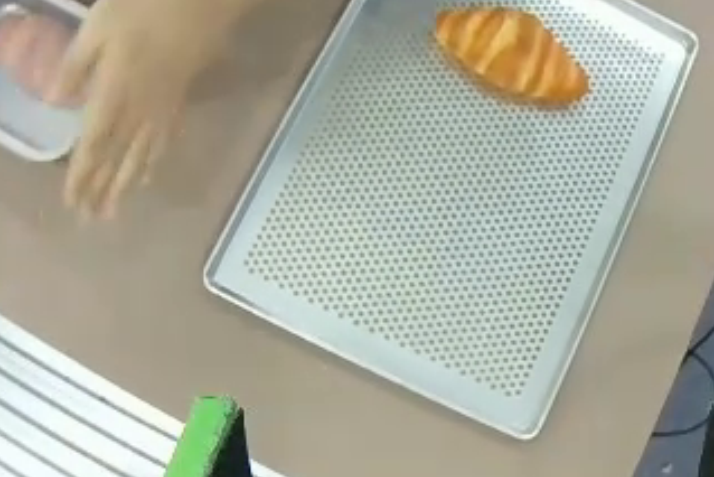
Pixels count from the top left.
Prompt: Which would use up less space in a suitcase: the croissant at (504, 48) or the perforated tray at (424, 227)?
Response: the croissant

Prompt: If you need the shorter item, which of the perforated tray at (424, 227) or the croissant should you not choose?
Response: the perforated tray

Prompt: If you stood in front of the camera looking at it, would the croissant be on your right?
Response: no

